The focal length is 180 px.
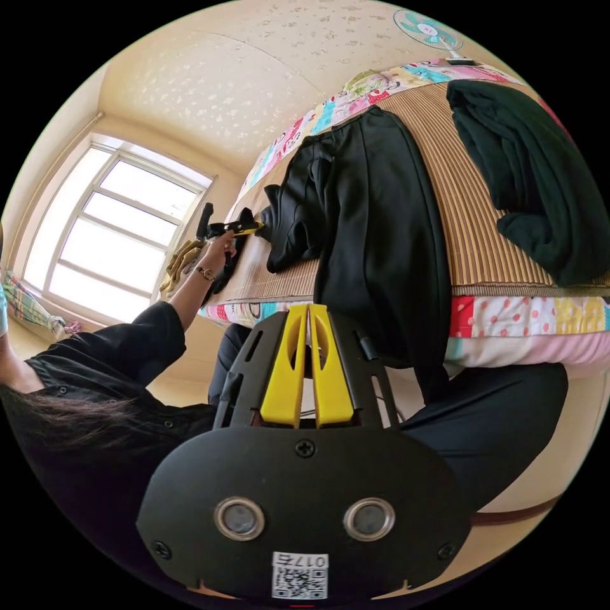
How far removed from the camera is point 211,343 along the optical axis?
66.52 inches

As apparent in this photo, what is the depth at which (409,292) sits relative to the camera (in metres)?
0.191

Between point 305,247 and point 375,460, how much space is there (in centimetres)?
38.3

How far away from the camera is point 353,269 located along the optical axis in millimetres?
249

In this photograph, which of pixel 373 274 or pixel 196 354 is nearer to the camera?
pixel 373 274

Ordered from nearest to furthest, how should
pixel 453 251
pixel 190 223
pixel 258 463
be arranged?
pixel 258 463, pixel 453 251, pixel 190 223

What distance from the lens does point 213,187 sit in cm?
157.7

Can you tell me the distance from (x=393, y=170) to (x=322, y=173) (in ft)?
0.592

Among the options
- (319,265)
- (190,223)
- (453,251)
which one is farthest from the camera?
(190,223)

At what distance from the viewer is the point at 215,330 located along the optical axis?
5.595ft

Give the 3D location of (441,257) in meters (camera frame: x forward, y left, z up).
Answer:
(0.172, -0.163, 0.066)

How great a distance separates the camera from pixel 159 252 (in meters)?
1.474

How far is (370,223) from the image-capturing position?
25.0cm

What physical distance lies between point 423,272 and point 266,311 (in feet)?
1.148

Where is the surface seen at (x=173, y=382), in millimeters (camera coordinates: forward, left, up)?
(1385, 1310, -690)

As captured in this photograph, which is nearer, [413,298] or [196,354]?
[413,298]

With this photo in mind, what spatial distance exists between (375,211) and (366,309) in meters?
0.168

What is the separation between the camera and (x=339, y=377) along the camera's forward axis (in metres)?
0.072

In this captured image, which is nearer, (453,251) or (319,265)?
(453,251)

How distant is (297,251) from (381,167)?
0.262m

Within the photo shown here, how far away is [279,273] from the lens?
43.3 cm

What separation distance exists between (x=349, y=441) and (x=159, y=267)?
7.252ft

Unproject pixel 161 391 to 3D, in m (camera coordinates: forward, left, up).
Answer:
(1.116, 1.233, -0.674)
